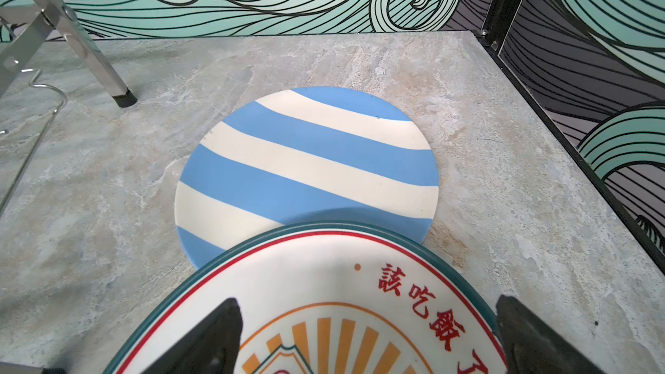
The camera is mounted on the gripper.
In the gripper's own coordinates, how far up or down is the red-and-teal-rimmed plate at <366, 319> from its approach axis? down: 51 mm
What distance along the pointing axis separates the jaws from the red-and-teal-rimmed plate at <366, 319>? 32 mm
